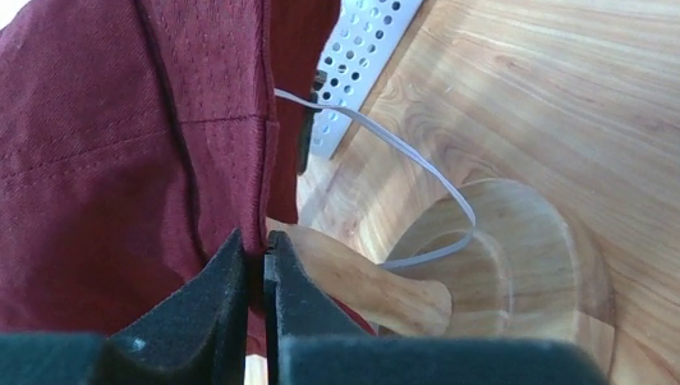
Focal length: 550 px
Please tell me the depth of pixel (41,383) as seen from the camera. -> about 0.031 m
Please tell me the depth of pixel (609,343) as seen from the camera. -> about 0.218 m
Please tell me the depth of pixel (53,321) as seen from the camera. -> about 0.177 m
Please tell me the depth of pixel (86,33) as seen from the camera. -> about 0.165 m
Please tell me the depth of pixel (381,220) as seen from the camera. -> about 0.420 m
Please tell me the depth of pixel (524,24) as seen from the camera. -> about 0.362 m
